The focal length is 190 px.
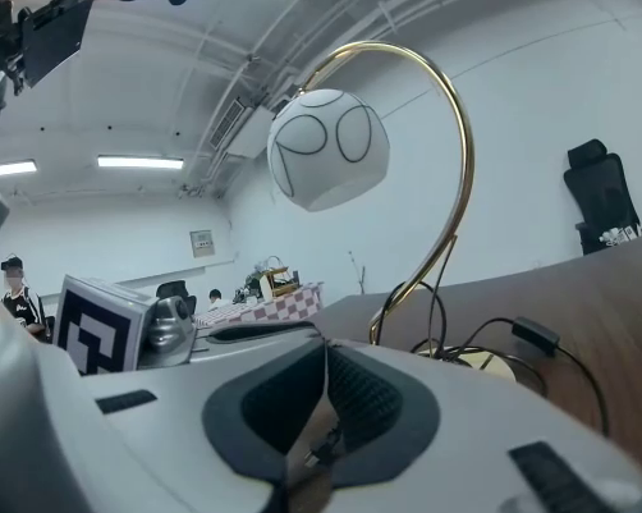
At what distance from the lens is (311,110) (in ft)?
0.440

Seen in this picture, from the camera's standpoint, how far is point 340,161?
0.147 m

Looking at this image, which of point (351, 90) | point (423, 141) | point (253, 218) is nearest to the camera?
point (423, 141)

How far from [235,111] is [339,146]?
247.6cm

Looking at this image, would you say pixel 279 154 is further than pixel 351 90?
No

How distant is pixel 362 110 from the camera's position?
0.455 ft

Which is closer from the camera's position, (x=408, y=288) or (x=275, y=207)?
(x=408, y=288)

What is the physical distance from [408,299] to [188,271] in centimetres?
389.5

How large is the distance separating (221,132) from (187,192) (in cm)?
180.8

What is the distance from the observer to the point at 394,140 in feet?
5.125

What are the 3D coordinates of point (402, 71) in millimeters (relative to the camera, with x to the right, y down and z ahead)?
(784, -1801, 1315)

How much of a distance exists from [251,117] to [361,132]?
8.108 ft

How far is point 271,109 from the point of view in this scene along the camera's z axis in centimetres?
187.1

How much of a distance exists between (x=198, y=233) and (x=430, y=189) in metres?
3.926

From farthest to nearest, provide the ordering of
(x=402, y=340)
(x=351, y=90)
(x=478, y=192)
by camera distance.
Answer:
(x=351, y=90) > (x=478, y=192) > (x=402, y=340)

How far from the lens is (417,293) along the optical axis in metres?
0.516

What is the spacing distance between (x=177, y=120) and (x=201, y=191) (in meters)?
1.632

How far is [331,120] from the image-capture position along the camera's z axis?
13.3 cm

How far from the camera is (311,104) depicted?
0.442 ft

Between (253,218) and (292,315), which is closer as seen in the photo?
(292,315)

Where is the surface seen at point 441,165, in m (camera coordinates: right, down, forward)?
(1.015, -0.754, 1.351)

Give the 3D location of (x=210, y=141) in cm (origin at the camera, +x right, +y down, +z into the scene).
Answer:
(-152.4, -154.2, 217.2)

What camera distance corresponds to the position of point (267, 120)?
6.584ft
